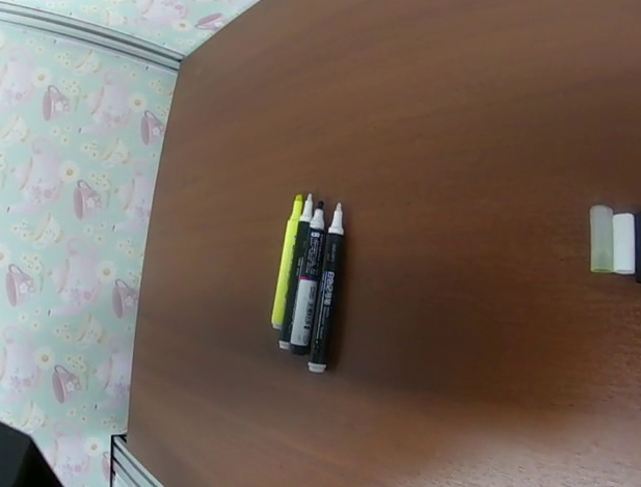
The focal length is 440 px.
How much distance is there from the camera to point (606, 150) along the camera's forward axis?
218 mm

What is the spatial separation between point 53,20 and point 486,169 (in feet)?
2.42

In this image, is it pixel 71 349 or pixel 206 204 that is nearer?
pixel 206 204

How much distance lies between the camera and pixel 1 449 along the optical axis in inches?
2.84

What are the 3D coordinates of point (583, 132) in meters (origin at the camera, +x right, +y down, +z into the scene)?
(0.168, -0.073, 0.230)

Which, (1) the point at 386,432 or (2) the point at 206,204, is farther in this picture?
(2) the point at 206,204

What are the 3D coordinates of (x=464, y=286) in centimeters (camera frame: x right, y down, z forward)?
(9.6, 2.7, 28.0)

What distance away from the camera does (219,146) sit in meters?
0.56

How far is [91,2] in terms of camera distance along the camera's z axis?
576mm

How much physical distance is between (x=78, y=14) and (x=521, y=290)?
2.555ft

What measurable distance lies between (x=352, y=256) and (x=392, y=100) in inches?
5.41

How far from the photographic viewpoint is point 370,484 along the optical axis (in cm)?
29.5

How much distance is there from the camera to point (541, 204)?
248 mm

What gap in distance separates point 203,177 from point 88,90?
0.33 metres

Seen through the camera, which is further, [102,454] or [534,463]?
[102,454]

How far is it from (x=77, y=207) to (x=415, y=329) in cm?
60.8

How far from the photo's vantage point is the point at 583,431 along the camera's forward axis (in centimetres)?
19.8

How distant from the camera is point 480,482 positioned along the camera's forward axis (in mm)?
236

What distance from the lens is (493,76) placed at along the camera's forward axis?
0.935ft

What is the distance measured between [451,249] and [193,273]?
35.8 centimetres

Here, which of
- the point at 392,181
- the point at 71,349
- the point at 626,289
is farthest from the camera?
the point at 71,349

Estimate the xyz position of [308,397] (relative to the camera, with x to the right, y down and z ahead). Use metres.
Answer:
(-0.010, 0.131, 0.362)

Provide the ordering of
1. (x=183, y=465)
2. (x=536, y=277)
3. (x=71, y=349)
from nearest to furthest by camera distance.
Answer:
(x=536, y=277)
(x=183, y=465)
(x=71, y=349)
